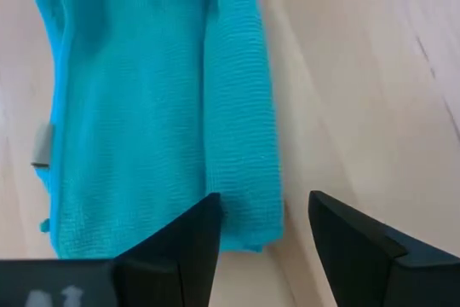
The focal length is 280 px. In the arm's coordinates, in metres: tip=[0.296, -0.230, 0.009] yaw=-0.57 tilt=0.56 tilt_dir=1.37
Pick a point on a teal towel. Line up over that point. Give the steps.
Teal towel: at (162, 119)
Where the gripper would land: (262, 204)
Gap right in the picture: about -0.047 m
Gap up in the picture: about 0.039 m
Picture right, in the arm's axes = (cos(yaw), sin(yaw)) = (cos(-0.57), sin(-0.57)) = (0.842, -0.540)
Picture up, in the arm's axes = (-sin(yaw), cos(yaw)) = (0.540, 0.842)
Move = gap right * picture right + gap up * picture up = -0.047 * (0.842, -0.540) + 0.039 * (0.540, 0.842) = (-0.019, 0.058) m
New position = tip + move = (0.296, -0.230) + (-0.019, 0.058) = (0.277, -0.172) m
Distance to move = sqrt((-0.019)^2 + 0.058^2) = 0.061 m
Lined up before the move (within 0.02 m)? 0.061 >= 0.02, so no
